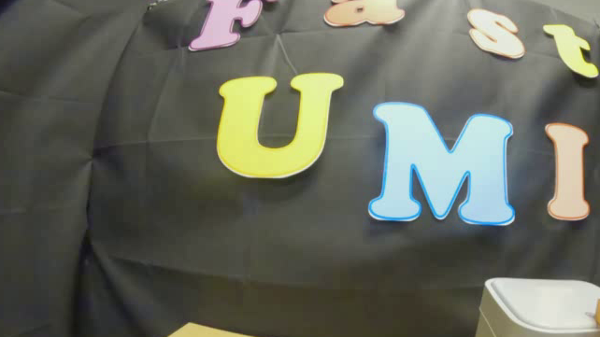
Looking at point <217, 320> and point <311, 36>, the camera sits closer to point <217, 320>.
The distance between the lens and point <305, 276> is 677 millimetres.
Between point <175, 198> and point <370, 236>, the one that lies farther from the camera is point <175, 198>.
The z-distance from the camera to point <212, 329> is 729 millimetres.
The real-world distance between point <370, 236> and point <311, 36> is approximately 670 millimetres.
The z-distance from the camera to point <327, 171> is 719 millimetres.
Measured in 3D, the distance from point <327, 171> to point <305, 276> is 296 millimetres.
